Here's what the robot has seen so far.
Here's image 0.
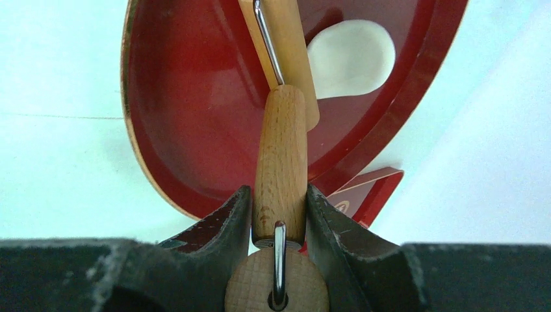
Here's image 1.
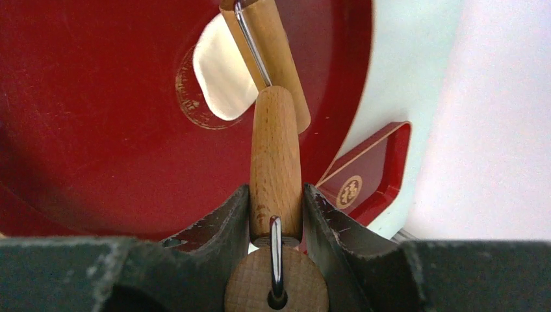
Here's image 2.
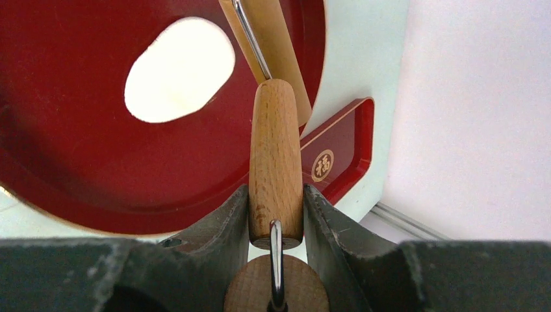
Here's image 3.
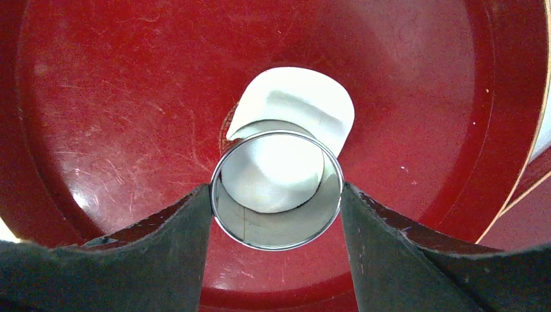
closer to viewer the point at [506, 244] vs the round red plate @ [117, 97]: The round red plate @ [117, 97].
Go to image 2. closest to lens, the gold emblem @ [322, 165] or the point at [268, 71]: The point at [268, 71].
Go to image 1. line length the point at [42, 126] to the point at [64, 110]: 1.3 cm.
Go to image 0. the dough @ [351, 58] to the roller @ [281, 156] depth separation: 7.9 cm.
